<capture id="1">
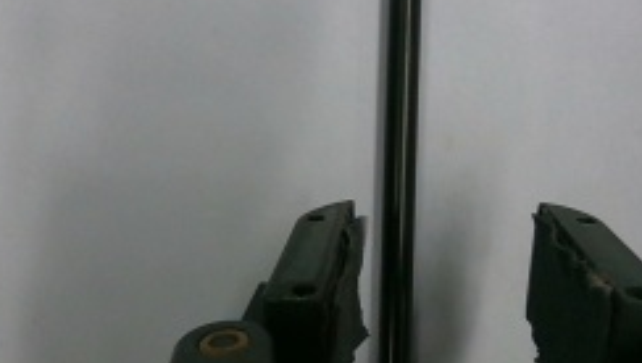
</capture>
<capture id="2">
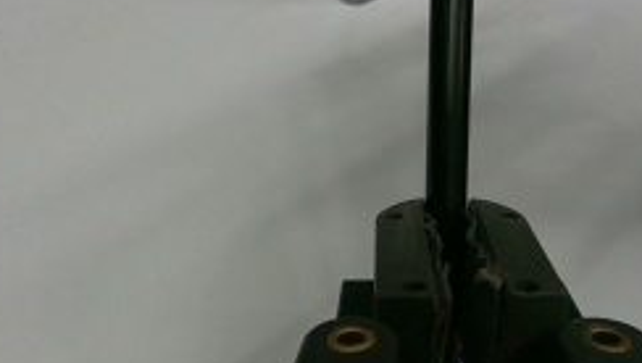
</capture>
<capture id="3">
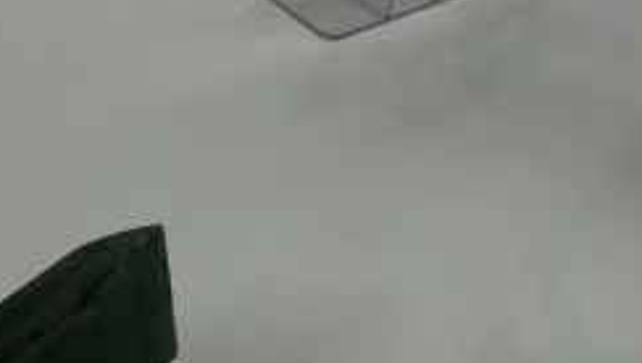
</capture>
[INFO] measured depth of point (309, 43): 0.300 m
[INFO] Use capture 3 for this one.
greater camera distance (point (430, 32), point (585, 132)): point (430, 32)
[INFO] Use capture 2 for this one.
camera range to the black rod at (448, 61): 0.083 m
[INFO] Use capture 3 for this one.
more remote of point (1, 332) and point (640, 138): point (640, 138)
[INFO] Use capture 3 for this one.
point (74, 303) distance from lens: 0.071 m
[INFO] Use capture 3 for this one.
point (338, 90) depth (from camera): 0.274 m
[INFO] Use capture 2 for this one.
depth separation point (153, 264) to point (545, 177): 0.033 m
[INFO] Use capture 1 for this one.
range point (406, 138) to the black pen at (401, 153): 0.004 m
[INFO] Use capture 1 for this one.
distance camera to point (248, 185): 0.137 m
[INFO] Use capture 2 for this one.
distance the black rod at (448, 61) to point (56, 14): 0.240 m
